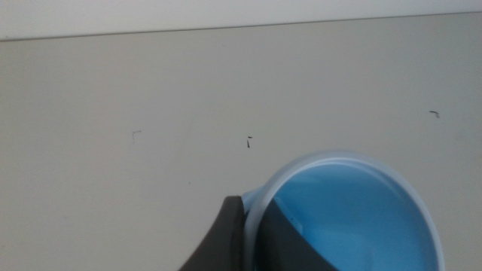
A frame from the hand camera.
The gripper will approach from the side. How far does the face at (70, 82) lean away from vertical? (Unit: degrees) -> 90
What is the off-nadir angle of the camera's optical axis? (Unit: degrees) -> 26
